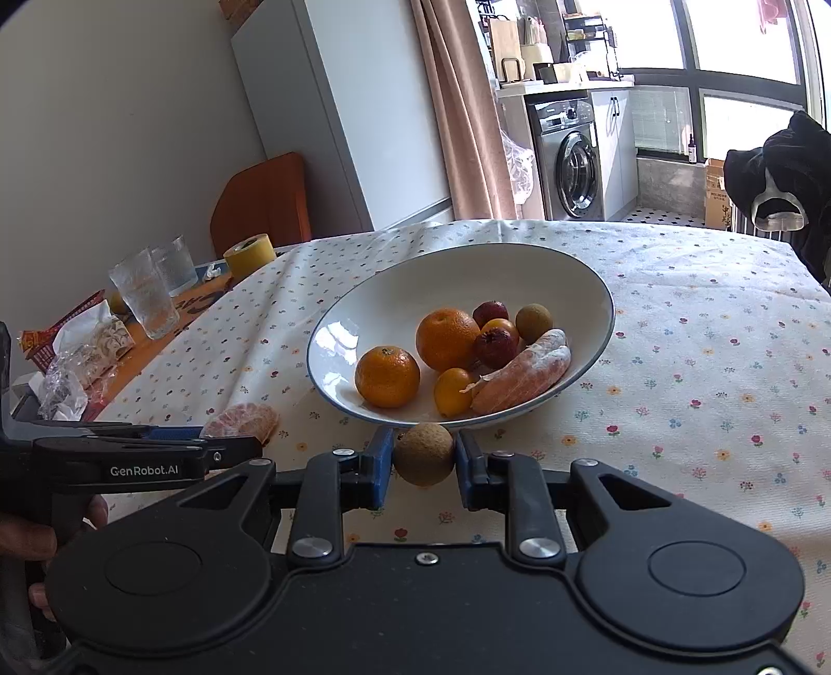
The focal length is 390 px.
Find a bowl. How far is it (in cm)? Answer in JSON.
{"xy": [385, 310], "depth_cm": 31.7}
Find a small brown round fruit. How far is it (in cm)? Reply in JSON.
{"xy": [422, 455], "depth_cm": 12.2}
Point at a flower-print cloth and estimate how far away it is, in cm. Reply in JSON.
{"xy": [705, 397], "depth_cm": 18.5}
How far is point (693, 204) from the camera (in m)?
2.03
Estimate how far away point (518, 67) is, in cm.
135.6
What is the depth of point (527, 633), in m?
0.04
